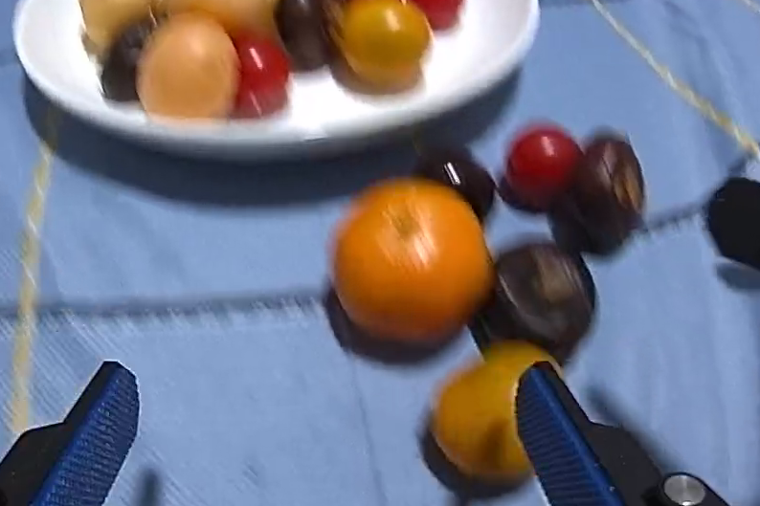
Would a robot that believes the red tomato @ (544, 157) is further right than the large orange @ (411, 252) in this view be mistaken?
1. yes
2. no
2
If a spotlight sweeping sideways lit the large orange @ (411, 252) first and then the red tomato @ (544, 157), which way was it moving, right or left?
1. left
2. right
2
